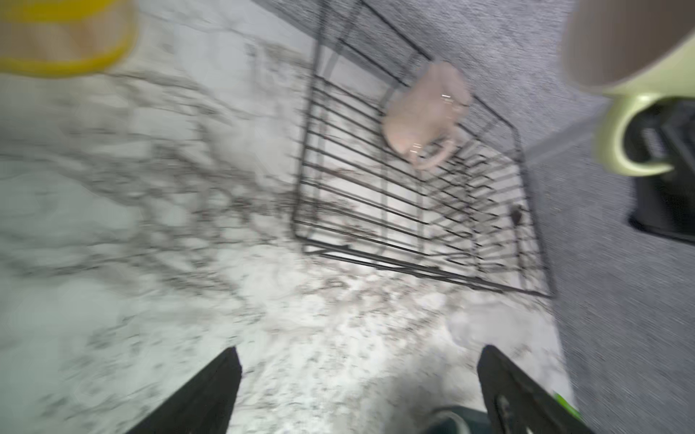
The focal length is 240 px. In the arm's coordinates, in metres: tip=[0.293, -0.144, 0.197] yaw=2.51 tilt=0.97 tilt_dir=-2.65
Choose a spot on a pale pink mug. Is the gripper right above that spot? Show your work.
Pale pink mug: pixel (425, 113)
Spot straight below the gripper: (256, 335)
Gap right in the image ≈ 0.175 m
Gap up in the image ≈ 0.274 m
Image right, in the arm's axes = (cos(yaw), sin(yaw)) = (cos(2.51), sin(2.51)) = (-0.807, 0.590)
Image up, in the arm's axes = (-sin(yaw), cos(yaw)) = (-0.590, -0.807)
Move = gap right × image right + gap up × image up = 0.175 × (-0.807, 0.590) + 0.274 × (-0.590, -0.807) = (-0.303, -0.118) m
Target = tip + move = (0.293, -0.144) + (-0.303, -0.118) = (-0.010, -0.262) m
Length of the move = √((-0.303)² + (-0.118)²) = 0.325 m
Lined up (within 0.02 m)? 0.325 ≥ 0.02, so no
